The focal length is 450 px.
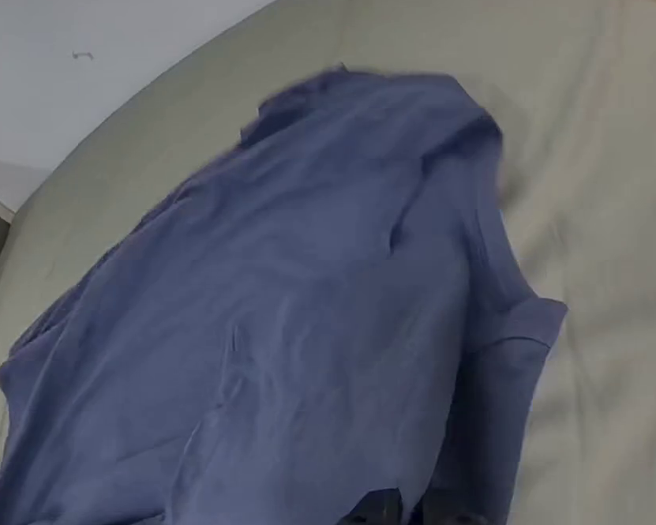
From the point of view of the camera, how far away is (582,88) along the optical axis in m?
0.311

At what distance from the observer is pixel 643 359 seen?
0.186m

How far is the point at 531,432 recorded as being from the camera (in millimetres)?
197

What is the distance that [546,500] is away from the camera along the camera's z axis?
0.174 metres

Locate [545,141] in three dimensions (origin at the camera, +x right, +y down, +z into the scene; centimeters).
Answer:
(15.7, -9.3, 29.8)

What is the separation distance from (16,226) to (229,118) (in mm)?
878

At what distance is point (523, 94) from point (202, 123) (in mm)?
456

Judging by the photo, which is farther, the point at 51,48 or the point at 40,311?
the point at 51,48

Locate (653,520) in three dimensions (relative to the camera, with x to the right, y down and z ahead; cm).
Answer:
(14.5, 11.7, 14.3)

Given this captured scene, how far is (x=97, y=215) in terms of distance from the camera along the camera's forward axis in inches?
26.40

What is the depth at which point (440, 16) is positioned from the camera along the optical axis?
0.488m

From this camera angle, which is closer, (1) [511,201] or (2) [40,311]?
(1) [511,201]

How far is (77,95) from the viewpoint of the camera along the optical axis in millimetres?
991

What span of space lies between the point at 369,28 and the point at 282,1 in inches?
16.37

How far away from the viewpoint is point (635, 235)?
22.4 centimetres

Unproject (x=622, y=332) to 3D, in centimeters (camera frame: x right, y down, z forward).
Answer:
(15.4, 3.5, 19.9)

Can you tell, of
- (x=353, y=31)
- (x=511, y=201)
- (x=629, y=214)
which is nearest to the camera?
(x=629, y=214)

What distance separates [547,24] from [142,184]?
0.558m

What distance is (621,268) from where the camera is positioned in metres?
0.218

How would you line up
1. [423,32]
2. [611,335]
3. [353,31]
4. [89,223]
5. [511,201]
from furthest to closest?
1. [89,223]
2. [353,31]
3. [423,32]
4. [511,201]
5. [611,335]

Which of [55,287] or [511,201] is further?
[55,287]

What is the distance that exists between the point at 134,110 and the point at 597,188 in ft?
3.093

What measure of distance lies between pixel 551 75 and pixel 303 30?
0.454 m
